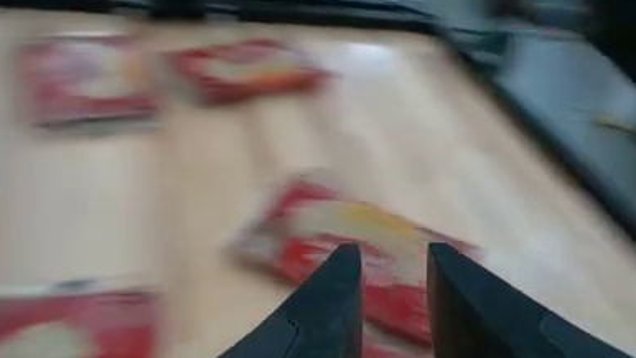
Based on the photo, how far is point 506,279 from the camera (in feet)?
1.336

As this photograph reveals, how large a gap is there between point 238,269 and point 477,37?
1.668 feet

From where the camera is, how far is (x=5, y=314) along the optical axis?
301 millimetres

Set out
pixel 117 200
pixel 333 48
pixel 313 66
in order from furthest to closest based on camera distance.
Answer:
pixel 333 48 → pixel 313 66 → pixel 117 200

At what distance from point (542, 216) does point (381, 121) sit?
7.41 inches

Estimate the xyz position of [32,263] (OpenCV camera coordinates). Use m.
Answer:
(-0.179, 0.053, 0.346)

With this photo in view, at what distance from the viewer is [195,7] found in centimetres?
66.5

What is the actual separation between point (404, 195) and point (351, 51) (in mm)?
281

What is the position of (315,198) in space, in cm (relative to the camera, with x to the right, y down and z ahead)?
(-0.1, 1.5, 41.3)

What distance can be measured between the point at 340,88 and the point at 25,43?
0.327 meters

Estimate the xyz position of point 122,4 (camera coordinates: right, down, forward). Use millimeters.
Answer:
(-230, -207, 641)

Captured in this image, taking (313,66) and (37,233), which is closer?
(37,233)

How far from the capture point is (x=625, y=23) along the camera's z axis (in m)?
0.227

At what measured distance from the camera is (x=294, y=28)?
711 millimetres

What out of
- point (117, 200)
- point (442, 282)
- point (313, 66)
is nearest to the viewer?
point (442, 282)

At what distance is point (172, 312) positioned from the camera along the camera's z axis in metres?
0.334

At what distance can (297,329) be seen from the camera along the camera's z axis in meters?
0.070

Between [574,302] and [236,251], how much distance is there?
0.258 m

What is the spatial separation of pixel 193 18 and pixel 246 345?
660 millimetres

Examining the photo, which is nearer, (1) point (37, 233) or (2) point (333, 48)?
(1) point (37, 233)

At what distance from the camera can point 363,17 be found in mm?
747

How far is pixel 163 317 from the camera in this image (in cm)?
33.1

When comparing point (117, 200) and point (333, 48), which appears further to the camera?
point (333, 48)
